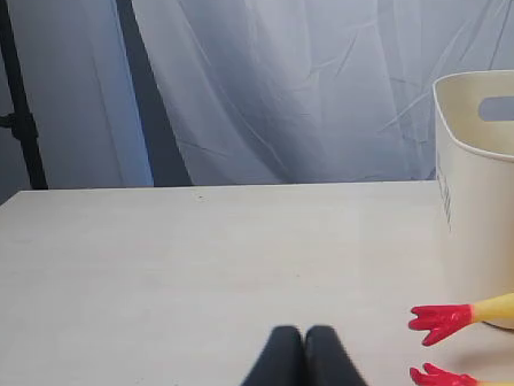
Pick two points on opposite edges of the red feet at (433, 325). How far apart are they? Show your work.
Real size: about 3.8 cm
Edge pixels: (410, 326), (468, 324)
Size in the image = sqrt((468 - 410)^2 + (326 - 324)^2) = 58 px
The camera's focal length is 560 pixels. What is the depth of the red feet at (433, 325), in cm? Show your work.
Depth = focal length * real size / size in the image = 560 * 3.8 / 58 = 36.7 cm
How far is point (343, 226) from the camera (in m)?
0.59
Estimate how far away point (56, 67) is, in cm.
98.9
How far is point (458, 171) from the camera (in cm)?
41.5
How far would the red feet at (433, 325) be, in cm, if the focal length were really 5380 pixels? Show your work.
Depth = focal length * real size / size in the image = 5380 * 3.8 / 58 = 352.5 cm
